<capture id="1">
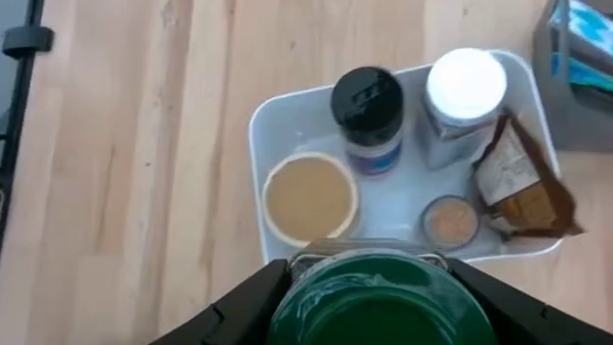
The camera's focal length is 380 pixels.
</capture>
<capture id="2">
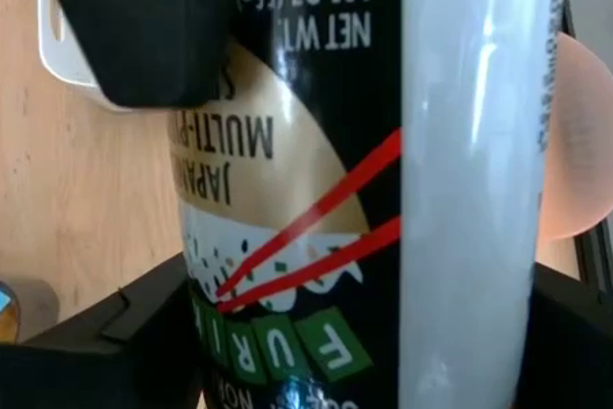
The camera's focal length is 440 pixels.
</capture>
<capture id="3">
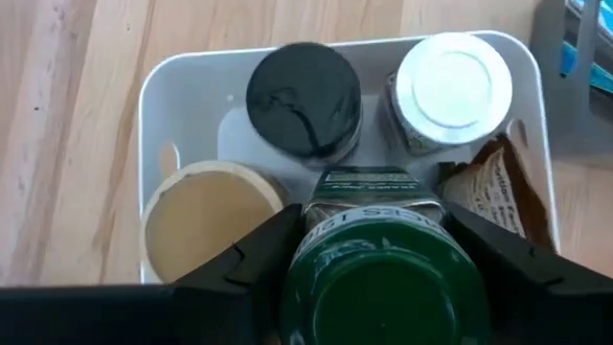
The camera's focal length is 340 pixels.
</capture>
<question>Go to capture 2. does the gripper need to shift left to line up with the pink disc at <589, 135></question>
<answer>Nope.</answer>
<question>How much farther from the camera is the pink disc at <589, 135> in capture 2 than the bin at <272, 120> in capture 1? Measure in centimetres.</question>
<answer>9.3 centimetres.</answer>
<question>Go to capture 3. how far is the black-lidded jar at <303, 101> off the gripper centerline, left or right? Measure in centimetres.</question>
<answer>Left by 2.3 centimetres.</answer>
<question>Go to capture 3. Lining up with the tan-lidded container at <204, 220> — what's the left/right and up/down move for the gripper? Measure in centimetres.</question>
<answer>Left by 6.0 centimetres, down by 1.0 centimetres.</answer>
